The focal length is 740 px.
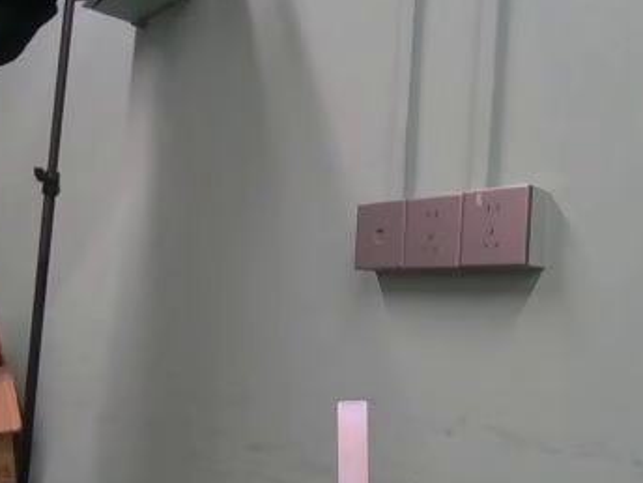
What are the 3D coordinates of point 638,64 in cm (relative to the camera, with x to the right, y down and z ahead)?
(31.4, -17.4, 74.9)

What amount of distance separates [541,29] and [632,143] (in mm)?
181

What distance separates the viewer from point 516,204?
2.589ft

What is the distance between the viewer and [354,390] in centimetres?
98.8

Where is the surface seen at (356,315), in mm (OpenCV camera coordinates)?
(47, 102, 1003)

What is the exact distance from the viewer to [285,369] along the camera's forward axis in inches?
43.35

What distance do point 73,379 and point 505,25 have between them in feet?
4.100

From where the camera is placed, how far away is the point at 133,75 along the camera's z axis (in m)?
1.597

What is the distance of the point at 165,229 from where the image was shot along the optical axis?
1422mm

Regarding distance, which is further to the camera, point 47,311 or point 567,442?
point 47,311

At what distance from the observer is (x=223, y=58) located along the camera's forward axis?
4.377ft

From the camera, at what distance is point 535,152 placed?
0.824 metres

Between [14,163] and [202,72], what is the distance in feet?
3.421

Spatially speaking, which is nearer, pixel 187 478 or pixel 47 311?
pixel 187 478

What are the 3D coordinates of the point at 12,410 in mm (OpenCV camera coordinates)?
(-750, 409, 1737)

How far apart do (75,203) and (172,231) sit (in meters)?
0.473

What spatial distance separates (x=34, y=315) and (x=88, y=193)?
0.585 m

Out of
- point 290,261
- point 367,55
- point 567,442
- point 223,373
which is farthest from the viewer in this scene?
point 223,373

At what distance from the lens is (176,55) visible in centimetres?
146.2

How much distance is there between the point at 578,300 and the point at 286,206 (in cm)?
51.1

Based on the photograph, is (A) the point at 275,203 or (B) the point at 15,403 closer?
(A) the point at 275,203

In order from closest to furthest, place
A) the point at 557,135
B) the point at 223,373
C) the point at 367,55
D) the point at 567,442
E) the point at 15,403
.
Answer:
the point at 567,442
the point at 557,135
the point at 367,55
the point at 223,373
the point at 15,403

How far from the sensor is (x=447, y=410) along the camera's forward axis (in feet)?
2.843
